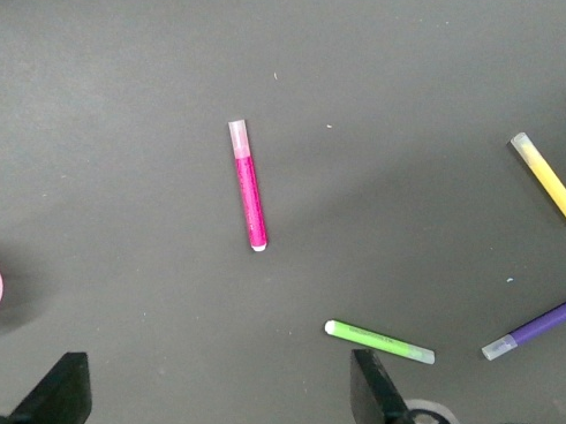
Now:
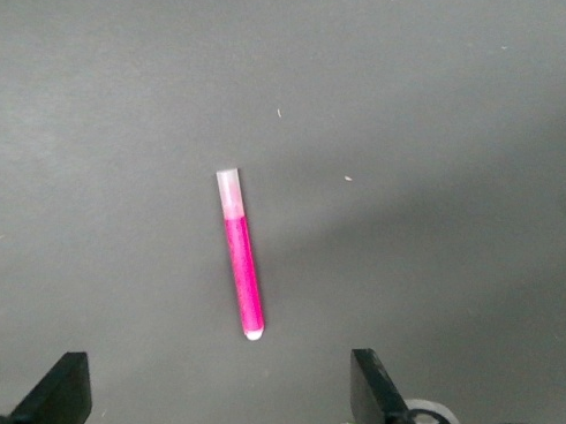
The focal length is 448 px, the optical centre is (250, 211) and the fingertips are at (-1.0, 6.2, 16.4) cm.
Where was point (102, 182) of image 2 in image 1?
[140, 132]
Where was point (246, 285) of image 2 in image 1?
[252, 209]
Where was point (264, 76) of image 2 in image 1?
[264, 48]
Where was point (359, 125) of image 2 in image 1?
[338, 84]
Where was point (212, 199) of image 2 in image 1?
[226, 144]
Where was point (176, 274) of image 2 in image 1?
[199, 203]
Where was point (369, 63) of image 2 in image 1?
[344, 37]
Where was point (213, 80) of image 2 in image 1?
[225, 51]
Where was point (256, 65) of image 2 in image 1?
[257, 39]
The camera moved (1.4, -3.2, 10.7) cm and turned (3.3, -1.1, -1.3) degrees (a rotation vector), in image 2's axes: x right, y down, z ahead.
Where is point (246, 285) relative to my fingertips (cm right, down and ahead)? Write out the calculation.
In image 1: (252, 209)
Lens distortion: small
With the camera's turn undone = (252, 209) rotated by (-3.3, 1.1, 1.3) degrees = (260, 235)
Shift in y = 235 − 285 = -50 px
Pixels from centre = 235 − 211 = 24 px
Depth = (focal length × move down − pixels from centre × move ahead) / shift = (448 × (-3.2) − 24 × 10.7) / (-50) = (-1433.6 − 256.8) / (-50) = -1690.4 / (-50) = 33.8 cm
Right of the camera = (x − centre x) × depth / focal length = (246 − 250) × 33.8 / 448 = -0.3 cm
Down from the camera = (y − centre y) × depth / focal length = (285 − 211) × 33.8 / 448 = 5.6 cm
Offset = (right, down, depth) − fingertips = (-0.3, 5.6, 33.8) − (-1.0, 6.2, 16.4) = (0.7, -0.6, 17.4) cm
Would closing now pinch that exact spot? no
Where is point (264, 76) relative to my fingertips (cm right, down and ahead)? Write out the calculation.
In image 1: (264, 48)
Lens distortion: small, but the point shifts too little to triangulate reliably
Depth ≈ 32.6 cm
Right of the camera = (x − centre x) × depth / focal length = (264 − 250) × 32.6 / 448 = 1.0 cm
Down from the camera = (y − centre y) × depth / focal length = (76 − 211) × 32.6 / 448 = -9.8 cm
Offset = (right, down, depth) − fingertips = (1.0, -9.8, 32.6) − (-1.0, 6.2, 16.4) = (2.0, -16.0, 16.2) cm
Would closing now pinch that exact spot? no
